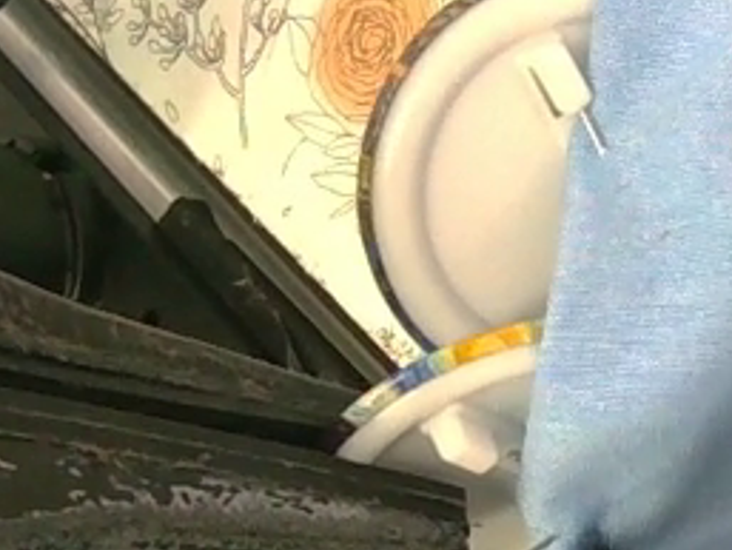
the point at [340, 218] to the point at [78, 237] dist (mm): 77
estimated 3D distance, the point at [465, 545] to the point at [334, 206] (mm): 201
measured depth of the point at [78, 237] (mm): 349
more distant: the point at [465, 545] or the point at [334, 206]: point at [334, 206]
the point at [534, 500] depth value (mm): 117
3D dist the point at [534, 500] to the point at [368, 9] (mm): 216
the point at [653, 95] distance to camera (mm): 110
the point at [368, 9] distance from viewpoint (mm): 314
